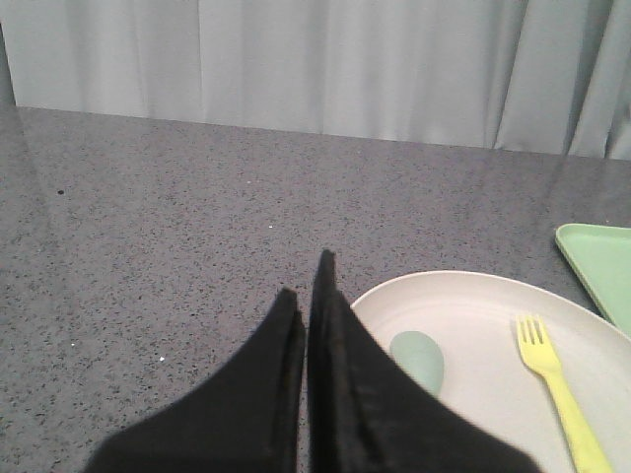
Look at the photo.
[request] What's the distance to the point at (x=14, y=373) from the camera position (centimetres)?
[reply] 32 cm from the camera.
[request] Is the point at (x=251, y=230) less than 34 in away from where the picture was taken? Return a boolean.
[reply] True
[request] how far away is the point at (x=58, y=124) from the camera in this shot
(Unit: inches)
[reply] About 28 in.
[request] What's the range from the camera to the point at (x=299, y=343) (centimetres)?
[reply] It's about 11 cm away.
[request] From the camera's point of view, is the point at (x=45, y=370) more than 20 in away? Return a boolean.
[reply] False
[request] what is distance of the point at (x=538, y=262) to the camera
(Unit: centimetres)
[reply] The camera is 48 cm from the point at (x=538, y=262).
